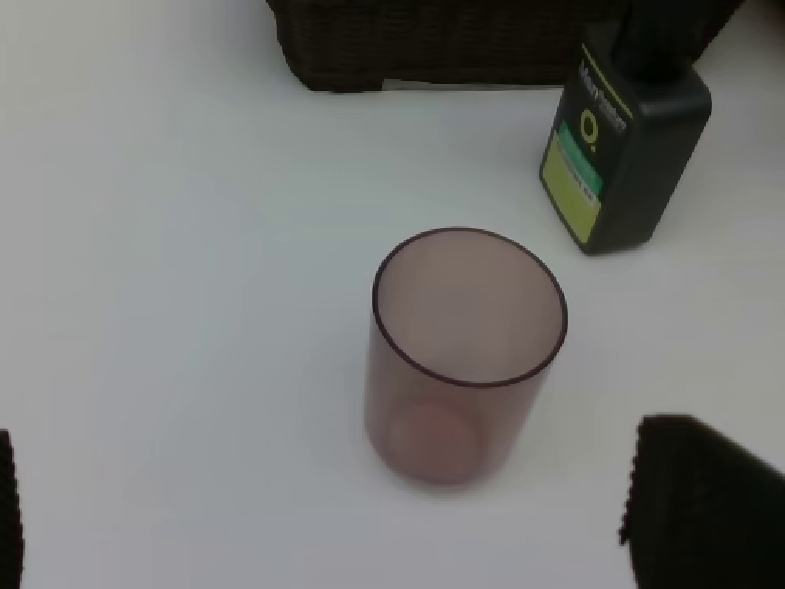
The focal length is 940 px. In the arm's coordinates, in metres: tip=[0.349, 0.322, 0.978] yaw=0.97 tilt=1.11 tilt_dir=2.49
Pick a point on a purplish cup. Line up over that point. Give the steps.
Purplish cup: pixel (465, 357)
Going straight down, the gripper lands: below the picture
Offset right in the picture ~ 0.091 m
Offset up in the picture ~ 0.154 m
Picture right, in the arm's axes = (cos(yaw), sin(yaw)) = (cos(0.97), sin(0.97)) = (0.565, 0.825)
Picture up, in the arm's axes = (-sin(yaw), cos(yaw)) = (-0.825, 0.565)
Move = offset right * picture right + offset up * picture up = 0.091 * (0.565, 0.825) + 0.154 * (-0.825, 0.565) = (-0.076, 0.162) m
Goal = tip + move = (0.349, 0.322) + (-0.076, 0.162) = (0.273, 0.484) m
Distance to move = sqrt((-0.076)**2 + 0.162**2) = 0.179 m
Already lined up (within 0.02 m)? 0.179 >= 0.02, so no
